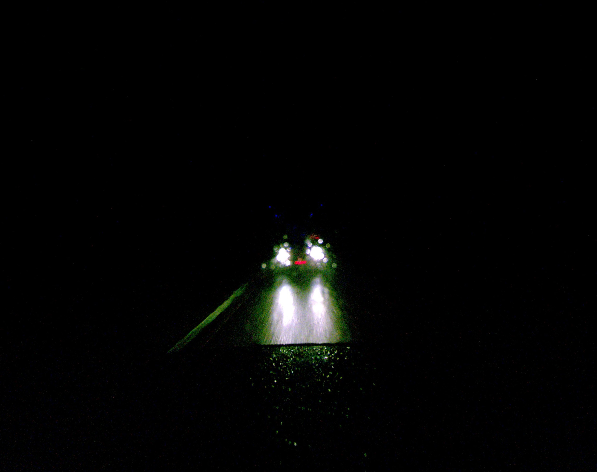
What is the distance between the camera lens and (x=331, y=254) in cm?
1940

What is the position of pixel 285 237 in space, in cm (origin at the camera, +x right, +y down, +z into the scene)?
(-548, -30, 7898)

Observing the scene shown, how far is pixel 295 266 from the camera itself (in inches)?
360

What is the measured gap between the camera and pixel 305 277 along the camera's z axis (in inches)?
343

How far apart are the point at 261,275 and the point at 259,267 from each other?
258cm

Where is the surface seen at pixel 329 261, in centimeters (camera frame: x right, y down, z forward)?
(202, 152, 1408)

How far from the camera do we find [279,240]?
65698mm

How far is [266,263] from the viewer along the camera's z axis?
13.1 meters

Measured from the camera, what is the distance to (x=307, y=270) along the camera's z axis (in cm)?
948

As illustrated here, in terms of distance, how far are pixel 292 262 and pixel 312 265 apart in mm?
1105

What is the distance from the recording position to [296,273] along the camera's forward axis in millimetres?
9843

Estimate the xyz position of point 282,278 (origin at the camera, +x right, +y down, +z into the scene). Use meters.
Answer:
(-0.71, 1.69, 8.93)

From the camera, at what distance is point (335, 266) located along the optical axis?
36.9ft

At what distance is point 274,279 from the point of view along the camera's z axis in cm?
866
